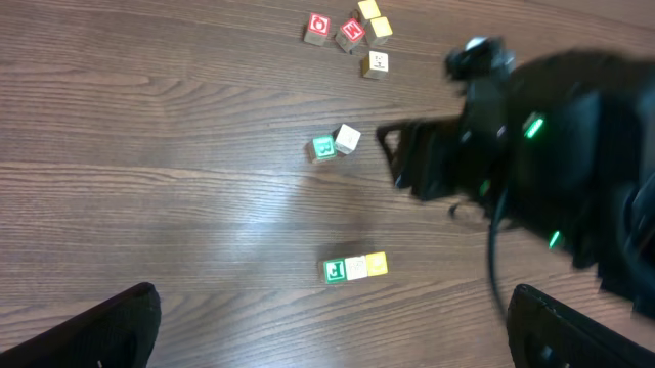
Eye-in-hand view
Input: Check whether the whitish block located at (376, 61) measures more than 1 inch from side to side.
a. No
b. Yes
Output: b. Yes
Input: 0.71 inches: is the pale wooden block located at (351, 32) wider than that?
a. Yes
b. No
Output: a. Yes
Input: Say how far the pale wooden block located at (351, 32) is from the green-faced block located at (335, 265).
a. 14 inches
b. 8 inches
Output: a. 14 inches
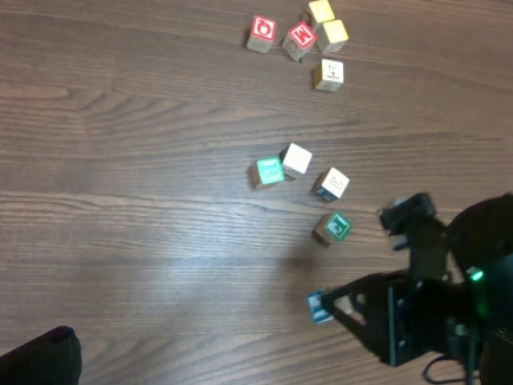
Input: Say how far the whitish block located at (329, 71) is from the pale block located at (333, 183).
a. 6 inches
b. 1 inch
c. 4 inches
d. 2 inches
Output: a. 6 inches
